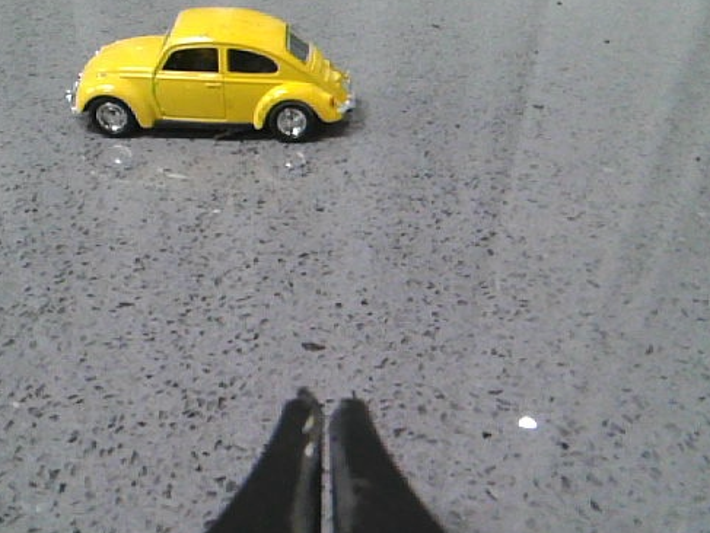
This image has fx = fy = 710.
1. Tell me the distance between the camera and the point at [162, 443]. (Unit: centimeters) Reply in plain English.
Approximately 16.3 cm.
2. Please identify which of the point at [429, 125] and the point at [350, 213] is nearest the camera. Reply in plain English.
Pretty sure it's the point at [350, 213].
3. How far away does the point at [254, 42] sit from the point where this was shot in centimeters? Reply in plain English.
About 26.2 cm.
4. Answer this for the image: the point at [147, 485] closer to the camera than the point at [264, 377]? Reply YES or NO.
YES.
